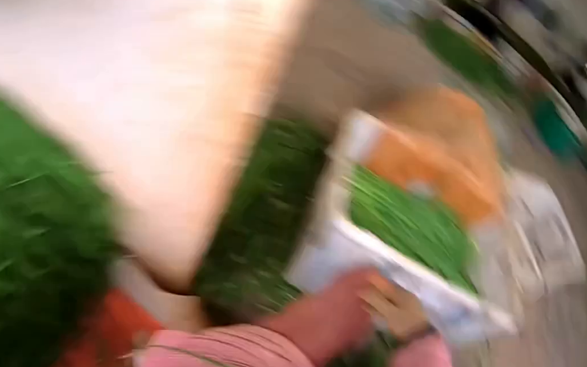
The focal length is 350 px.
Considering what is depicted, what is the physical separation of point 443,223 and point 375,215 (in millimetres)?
249

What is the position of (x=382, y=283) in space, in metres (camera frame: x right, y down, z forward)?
(0.145, 0.154, 0.529)

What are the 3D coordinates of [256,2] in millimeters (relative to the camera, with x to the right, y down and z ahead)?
(-28, -177, 310)

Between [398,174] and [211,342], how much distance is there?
73.1 cm

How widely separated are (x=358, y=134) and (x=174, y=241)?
1.915 feet

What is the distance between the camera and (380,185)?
973mm

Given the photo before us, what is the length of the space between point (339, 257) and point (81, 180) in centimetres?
55.4

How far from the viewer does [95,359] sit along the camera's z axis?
626mm

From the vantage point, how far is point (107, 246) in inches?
26.91

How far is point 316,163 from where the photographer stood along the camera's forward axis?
1.382 meters

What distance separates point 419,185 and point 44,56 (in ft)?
3.217

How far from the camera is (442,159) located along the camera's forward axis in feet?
3.358

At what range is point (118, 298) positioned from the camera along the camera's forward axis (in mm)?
721

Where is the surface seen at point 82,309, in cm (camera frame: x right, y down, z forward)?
(-47.9, 30.0, 67.1)

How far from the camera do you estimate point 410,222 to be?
0.974 metres

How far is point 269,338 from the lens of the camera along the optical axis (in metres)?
0.459

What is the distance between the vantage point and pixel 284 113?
1346mm

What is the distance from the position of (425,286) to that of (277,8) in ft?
2.407
